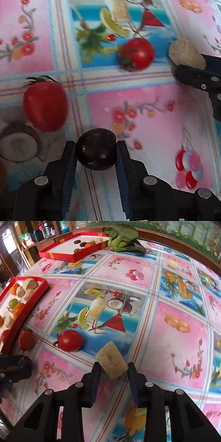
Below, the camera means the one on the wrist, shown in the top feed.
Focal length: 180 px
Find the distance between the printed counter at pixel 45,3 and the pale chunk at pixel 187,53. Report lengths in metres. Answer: 0.148 metres
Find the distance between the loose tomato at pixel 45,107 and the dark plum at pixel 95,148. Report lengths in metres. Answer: 0.040 metres
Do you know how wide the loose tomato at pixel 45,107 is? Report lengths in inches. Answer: 1.2 inches
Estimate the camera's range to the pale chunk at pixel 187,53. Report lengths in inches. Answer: 6.1 inches
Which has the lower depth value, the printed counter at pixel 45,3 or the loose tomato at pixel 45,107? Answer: the loose tomato
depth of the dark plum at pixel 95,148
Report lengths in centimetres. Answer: 10.9 centimetres
